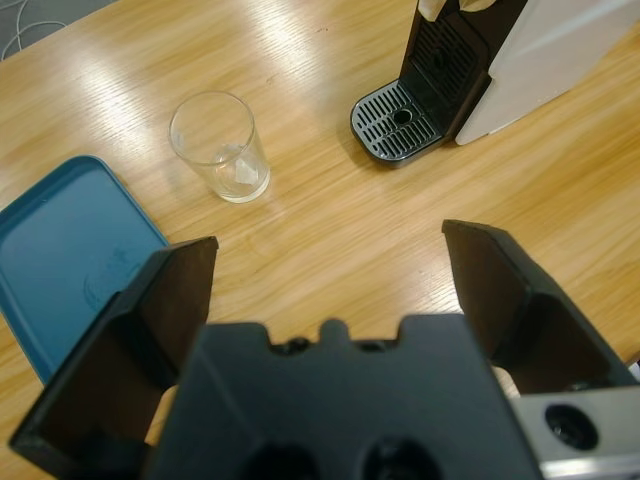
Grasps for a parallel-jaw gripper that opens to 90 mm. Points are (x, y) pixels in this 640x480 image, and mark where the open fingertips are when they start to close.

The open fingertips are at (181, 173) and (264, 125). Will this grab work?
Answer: Yes

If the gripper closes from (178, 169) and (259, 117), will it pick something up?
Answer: Yes

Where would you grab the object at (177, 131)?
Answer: [[177, 167], [262, 120]]

